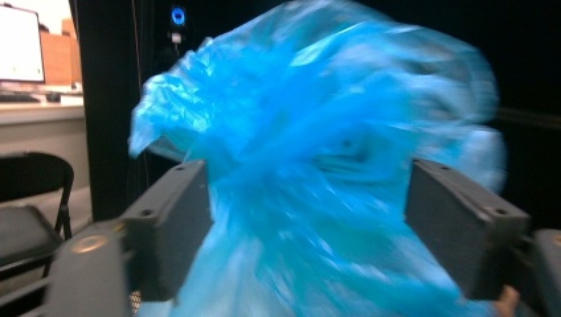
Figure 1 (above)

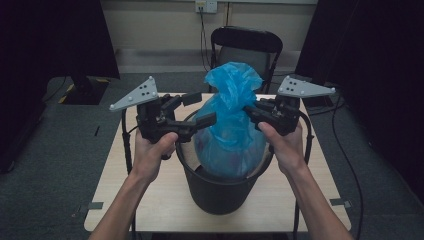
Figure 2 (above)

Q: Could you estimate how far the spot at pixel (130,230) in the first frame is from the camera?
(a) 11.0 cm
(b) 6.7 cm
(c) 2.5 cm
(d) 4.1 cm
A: (b)
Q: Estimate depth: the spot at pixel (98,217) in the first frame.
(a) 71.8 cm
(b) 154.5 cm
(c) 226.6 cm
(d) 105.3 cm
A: (b)
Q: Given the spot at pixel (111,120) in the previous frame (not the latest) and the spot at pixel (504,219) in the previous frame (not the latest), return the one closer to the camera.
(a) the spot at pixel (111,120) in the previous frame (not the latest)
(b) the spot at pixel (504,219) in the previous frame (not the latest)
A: (b)
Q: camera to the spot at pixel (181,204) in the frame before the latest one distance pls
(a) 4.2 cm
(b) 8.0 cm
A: (b)
